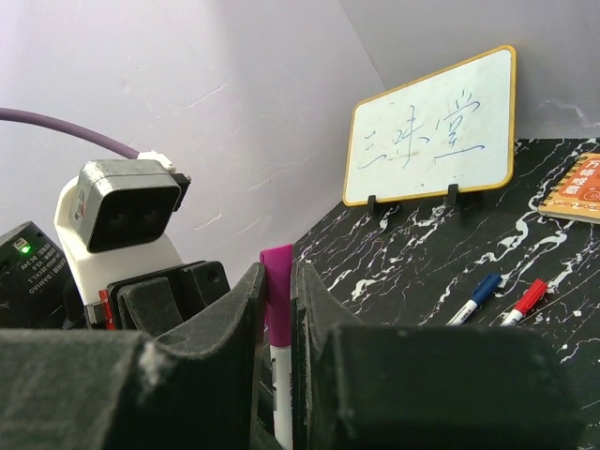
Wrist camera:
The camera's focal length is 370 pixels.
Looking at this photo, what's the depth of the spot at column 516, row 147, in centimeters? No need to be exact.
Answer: Approx. 56 cm.
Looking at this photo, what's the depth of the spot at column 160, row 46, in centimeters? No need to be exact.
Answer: Approx. 62 cm.
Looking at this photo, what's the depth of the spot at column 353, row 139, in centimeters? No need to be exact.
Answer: Approx. 71 cm.
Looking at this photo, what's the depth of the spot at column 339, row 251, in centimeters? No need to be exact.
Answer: Approx. 63 cm.
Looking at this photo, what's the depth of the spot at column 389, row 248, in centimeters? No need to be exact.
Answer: Approx. 56 cm.
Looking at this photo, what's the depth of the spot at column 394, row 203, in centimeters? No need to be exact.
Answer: Approx. 65 cm.
